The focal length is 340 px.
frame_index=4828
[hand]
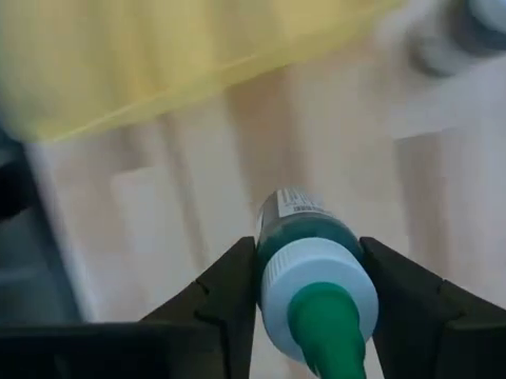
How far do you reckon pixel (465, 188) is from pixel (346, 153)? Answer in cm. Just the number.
6.9
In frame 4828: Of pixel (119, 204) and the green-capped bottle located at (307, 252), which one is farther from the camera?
pixel (119, 204)
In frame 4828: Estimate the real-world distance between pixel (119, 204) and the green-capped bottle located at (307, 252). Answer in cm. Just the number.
18.5
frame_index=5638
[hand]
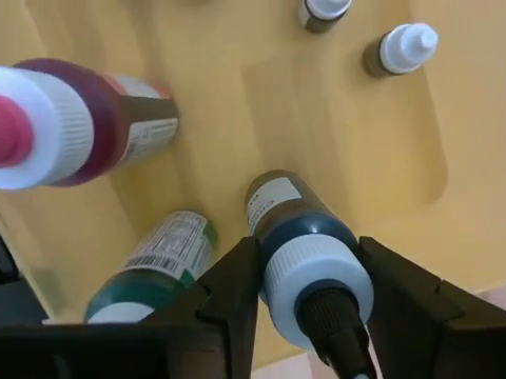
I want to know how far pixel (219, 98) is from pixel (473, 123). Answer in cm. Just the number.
13.2
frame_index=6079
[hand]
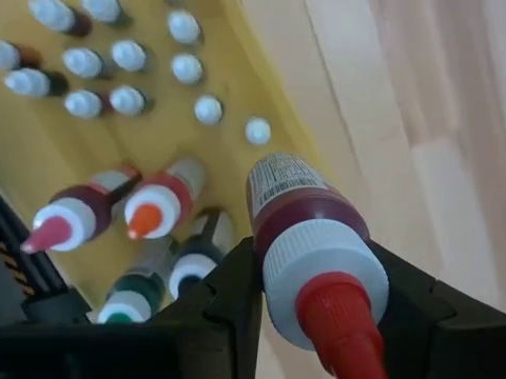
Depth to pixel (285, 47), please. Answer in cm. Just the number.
25.9
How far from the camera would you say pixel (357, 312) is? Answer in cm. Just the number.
6.8
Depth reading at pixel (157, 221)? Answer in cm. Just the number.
19.1
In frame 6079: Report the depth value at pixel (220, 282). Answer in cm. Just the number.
7.4
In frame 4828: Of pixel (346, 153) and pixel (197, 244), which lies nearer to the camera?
pixel (346, 153)
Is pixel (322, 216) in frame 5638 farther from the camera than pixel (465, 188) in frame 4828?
No.
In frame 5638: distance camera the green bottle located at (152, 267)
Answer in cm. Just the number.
12.2
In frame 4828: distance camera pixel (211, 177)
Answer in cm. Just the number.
21.6
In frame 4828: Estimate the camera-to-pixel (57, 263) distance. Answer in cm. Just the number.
25.5
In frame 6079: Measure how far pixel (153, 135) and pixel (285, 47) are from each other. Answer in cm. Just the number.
12.4
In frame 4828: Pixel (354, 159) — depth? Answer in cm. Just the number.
19.4
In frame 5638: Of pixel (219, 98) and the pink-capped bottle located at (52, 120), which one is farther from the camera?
pixel (219, 98)
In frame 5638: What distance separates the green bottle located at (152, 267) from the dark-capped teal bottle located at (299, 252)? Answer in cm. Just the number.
5.8
